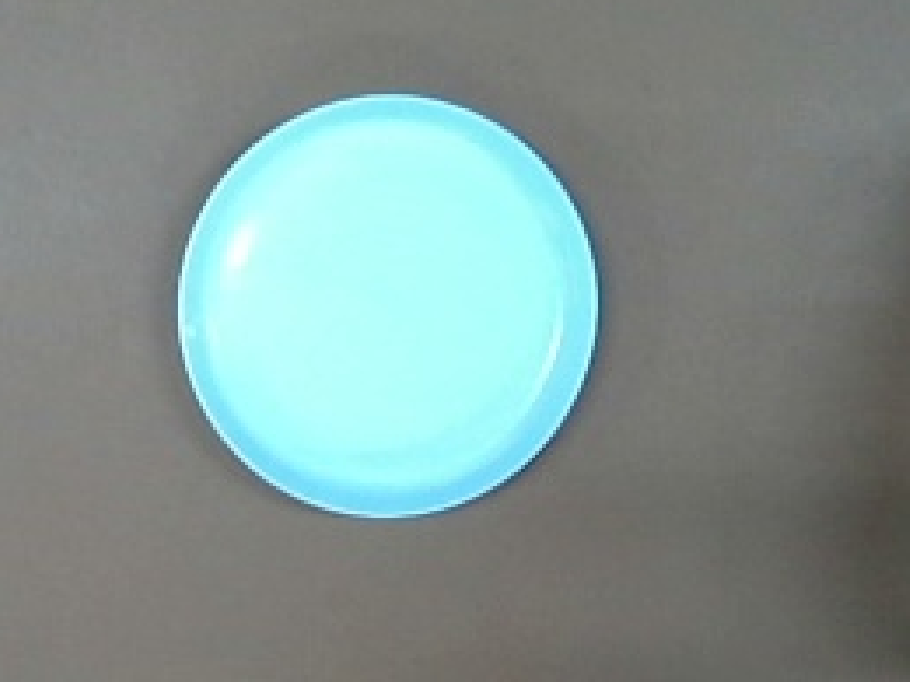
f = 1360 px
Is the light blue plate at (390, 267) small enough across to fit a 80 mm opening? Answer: No.
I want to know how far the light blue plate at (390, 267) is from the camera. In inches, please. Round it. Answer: 24
